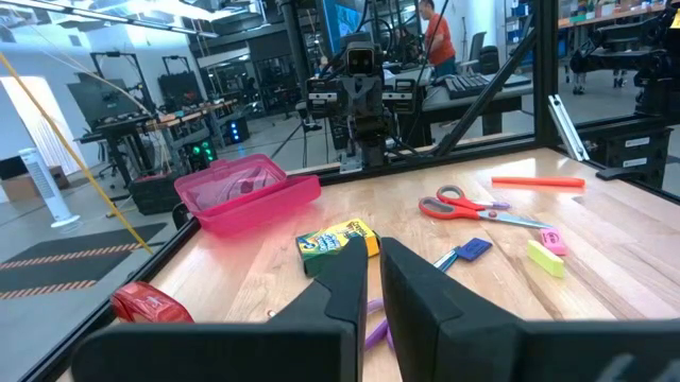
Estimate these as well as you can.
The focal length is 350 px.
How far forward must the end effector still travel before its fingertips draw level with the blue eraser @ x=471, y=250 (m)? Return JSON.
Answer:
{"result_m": 0.254}
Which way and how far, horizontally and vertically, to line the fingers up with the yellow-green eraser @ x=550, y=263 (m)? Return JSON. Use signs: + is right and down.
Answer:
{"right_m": 0.195, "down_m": 0.125}
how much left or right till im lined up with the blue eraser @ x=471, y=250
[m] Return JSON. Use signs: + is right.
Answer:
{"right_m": 0.137}
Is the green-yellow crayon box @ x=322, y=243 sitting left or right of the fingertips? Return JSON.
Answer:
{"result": "left"}
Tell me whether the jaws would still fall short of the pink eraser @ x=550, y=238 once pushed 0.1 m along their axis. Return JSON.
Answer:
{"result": true}
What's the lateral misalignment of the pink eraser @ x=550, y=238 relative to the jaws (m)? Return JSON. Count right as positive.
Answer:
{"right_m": 0.224}
